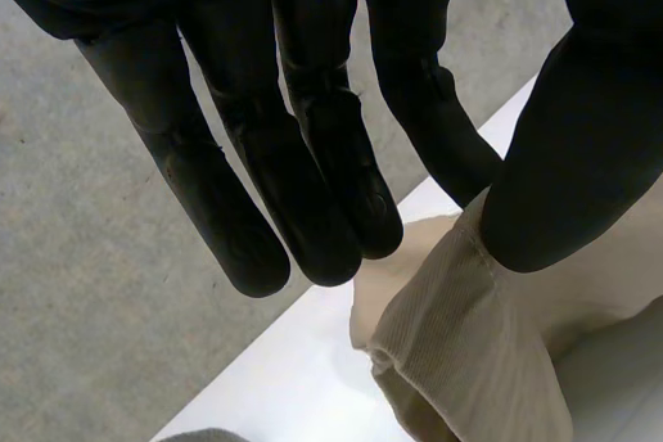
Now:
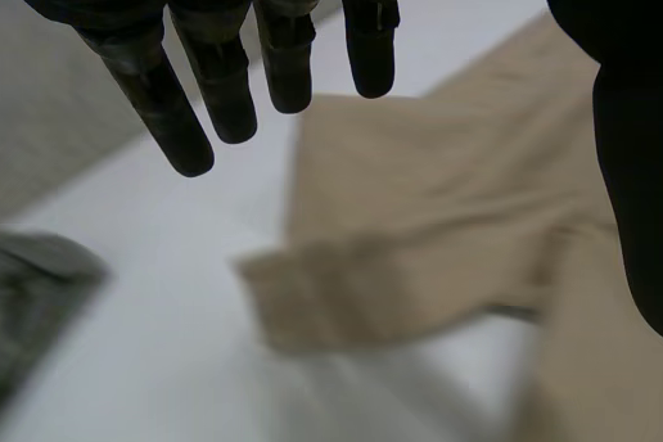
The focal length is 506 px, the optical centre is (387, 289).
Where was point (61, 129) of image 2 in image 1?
[208, 335]
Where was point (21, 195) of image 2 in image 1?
[182, 394]
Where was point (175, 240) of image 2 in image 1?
[310, 419]
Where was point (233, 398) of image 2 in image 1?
out of view
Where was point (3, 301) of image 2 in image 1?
out of view
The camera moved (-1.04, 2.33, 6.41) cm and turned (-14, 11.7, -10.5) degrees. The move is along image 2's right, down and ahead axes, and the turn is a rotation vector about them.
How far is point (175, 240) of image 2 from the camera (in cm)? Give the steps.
Same point in image 1: (310, 419)
Lens distortion: small
With the camera's turn undone = (310, 419) rotated by (14, -11.7, 10.5) degrees = (191, 270)
Parallax in y = 270 − 240 = 30 px
Pixels from centre = 270 − 289 = -19 px
Depth = (focal length × move down − pixels from centre × move ahead) ÷ parallax = (506 × 2.33 − (-19) × 6.41) ÷ 30 = (1178.98 − (-121.79)) ÷ 30 = 1300.77 ÷ 30 = 43.4 cm
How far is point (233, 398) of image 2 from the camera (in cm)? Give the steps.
Same point in image 1: out of view, so can't triangulate
Depth by eye ≈ 28.9 cm
